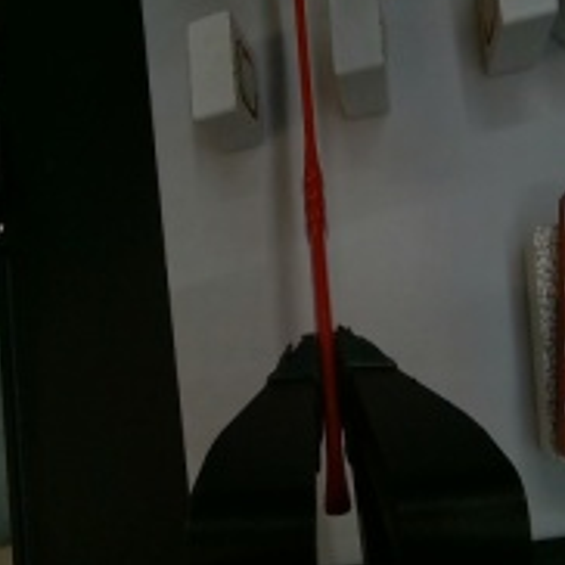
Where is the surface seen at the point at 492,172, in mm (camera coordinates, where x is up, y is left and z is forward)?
(38, -96, 219)

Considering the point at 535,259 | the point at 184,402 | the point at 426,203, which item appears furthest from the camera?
the point at 184,402

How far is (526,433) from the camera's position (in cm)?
20.6

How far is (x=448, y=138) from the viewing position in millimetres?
226

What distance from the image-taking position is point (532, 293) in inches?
7.69

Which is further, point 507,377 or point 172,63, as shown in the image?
point 172,63

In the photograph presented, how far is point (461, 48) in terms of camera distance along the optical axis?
22.8cm

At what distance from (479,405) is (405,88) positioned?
117mm

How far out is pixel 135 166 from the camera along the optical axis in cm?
28.9

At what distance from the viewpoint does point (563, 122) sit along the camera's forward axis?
21.1 centimetres

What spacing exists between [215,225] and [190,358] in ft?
0.182

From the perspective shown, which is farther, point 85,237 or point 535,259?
point 85,237

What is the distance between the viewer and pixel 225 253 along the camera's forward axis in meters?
0.262

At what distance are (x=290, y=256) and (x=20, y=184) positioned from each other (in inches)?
7.39

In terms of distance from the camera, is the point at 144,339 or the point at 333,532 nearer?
the point at 333,532

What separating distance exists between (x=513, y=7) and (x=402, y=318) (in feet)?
0.349

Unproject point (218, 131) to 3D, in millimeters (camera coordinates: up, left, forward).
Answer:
(54, 31, 239)

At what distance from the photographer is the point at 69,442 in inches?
11.30

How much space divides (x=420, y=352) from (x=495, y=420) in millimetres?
39

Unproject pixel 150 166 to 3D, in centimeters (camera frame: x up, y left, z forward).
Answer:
(5.0, 7.5, 28.4)

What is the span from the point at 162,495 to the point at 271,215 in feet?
0.418

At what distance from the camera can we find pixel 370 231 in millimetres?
234

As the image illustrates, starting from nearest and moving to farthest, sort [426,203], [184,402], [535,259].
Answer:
[535,259]
[426,203]
[184,402]
